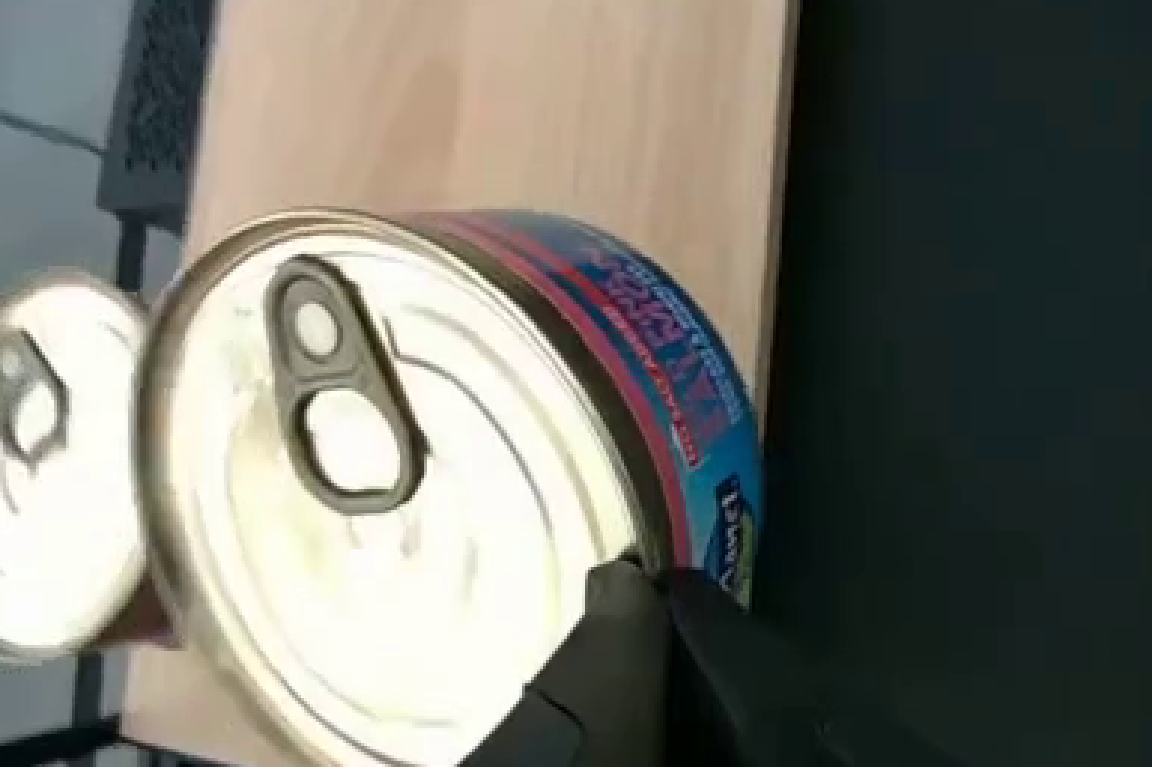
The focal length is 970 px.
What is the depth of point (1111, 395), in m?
0.23
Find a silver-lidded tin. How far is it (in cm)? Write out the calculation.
Position in the image: (34, 526)
Edges: (22, 287), (48, 656)
Size in pixels = √((48 - 22)² + (656 - 287)²) = 370 px
True size ≈ 8.4 cm
Distance = focal length × true size / size in pixels = 970 × 8.4 / 370 = 22.0 cm
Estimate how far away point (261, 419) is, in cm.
12.2
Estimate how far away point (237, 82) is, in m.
0.31
